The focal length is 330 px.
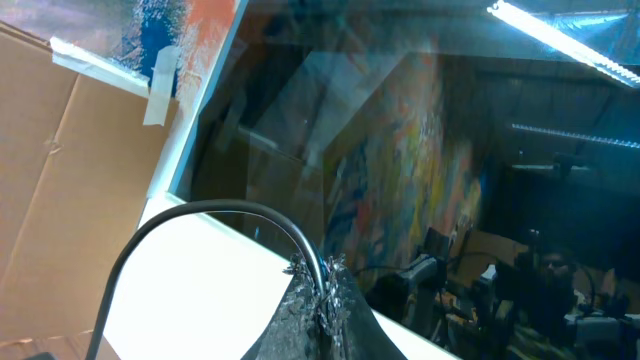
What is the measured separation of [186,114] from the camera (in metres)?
0.89

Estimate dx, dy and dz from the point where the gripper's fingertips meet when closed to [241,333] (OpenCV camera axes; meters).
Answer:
(-0.138, 0.248, 0.495)

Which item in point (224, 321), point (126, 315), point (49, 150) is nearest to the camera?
point (224, 321)

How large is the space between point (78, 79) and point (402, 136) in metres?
1.17

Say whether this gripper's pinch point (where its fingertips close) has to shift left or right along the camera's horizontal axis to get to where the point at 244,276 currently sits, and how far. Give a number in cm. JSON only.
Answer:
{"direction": "left", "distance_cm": 14.1}

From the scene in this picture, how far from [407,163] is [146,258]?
3.467 ft

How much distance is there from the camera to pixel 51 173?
0.68 meters

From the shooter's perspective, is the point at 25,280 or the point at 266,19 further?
the point at 266,19

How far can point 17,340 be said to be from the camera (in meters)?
0.71

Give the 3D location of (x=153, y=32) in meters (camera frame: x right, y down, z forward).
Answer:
(-0.394, -0.352, 0.775)

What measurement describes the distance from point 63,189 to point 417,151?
1.22m

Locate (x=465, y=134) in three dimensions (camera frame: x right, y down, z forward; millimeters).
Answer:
(602, -179, 1312)

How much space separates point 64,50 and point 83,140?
0.609ft

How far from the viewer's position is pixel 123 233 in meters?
0.82

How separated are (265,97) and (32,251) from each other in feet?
2.38

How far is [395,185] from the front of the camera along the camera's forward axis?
4.645 ft

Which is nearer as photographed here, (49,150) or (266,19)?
(49,150)

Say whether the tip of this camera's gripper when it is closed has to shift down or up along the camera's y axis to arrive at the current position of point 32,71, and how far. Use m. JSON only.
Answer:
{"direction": "up", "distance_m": 0.242}

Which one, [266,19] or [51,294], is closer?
[51,294]

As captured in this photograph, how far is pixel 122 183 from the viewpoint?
2.613ft

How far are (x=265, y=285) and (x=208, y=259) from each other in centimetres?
17.1

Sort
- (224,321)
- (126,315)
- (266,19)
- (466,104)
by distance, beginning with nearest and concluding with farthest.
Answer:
(224,321)
(126,315)
(266,19)
(466,104)

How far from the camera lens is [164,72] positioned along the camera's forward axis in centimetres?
81.6

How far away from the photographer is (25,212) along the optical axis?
0.66m

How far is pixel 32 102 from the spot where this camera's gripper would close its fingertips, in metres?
0.79

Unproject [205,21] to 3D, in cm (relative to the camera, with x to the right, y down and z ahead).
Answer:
(-30.1, -42.4, 87.0)

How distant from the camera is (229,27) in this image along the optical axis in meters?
0.93
